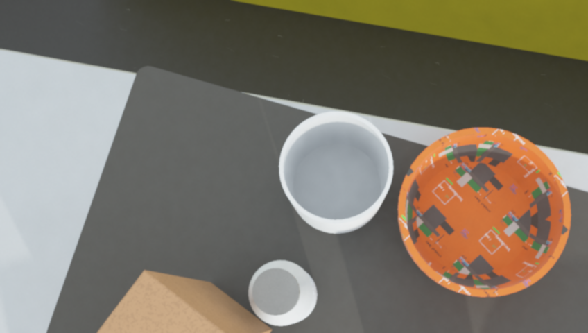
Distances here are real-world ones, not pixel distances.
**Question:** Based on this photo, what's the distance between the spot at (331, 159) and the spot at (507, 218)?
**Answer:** 14.9 cm.

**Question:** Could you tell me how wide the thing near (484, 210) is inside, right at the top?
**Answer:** 11.6 cm.

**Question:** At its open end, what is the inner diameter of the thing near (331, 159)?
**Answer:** 7.4 cm.

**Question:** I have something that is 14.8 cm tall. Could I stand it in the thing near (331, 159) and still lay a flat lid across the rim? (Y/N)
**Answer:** N.

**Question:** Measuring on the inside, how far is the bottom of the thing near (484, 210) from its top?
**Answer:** 5.0 cm.

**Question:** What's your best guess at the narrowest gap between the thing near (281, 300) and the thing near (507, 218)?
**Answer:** 7.4 cm.

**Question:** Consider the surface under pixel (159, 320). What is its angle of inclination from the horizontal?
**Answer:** 0 degrees.

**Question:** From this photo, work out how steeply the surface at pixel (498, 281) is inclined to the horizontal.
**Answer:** 69 degrees.

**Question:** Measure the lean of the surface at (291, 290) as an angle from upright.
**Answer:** 90 degrees.

